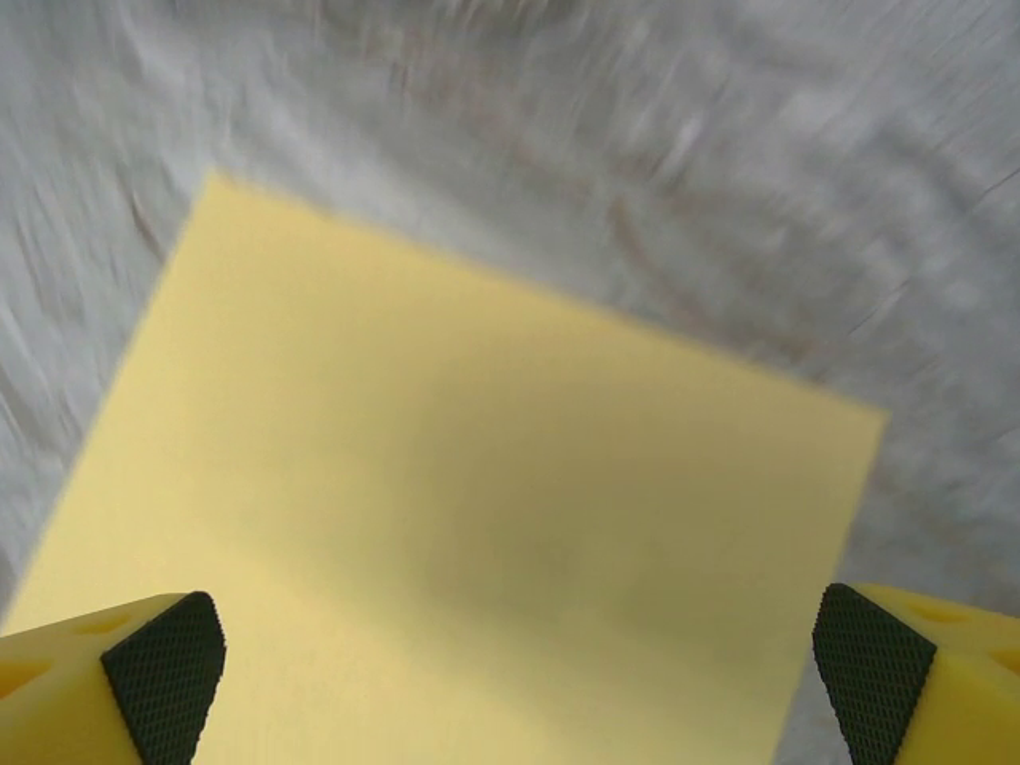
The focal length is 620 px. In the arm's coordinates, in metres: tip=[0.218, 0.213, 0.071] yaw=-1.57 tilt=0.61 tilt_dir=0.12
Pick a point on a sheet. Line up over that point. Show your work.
Sheet: pixel (478, 494)
Spot straight below the gripper: (539, 568)
Error right in the image: about -0.015 m
Error up in the image: about 0.018 m
Image right, in the arm's axes = (cos(yaw), sin(yaw)) = (cos(-1.57), sin(-1.57)) = (0.001, -1.000)
Image up, in the arm's axes = (-sin(yaw), cos(yaw)) = (1.000, 0.001)
Move = error right * image right + error up * image up = -0.015 * (0.001, -1.000) + 0.018 * (1.000, 0.001) = (0.018, 0.015) m
Goal = tip + move = (0.218, 0.213) + (0.018, 0.015) = (0.236, 0.228) m
Length of the move = sqrt(0.018^2 + 0.015^2) = 0.023 m
Lined up before the move (within 0.02 m)? 0.023 >= 0.02, so no
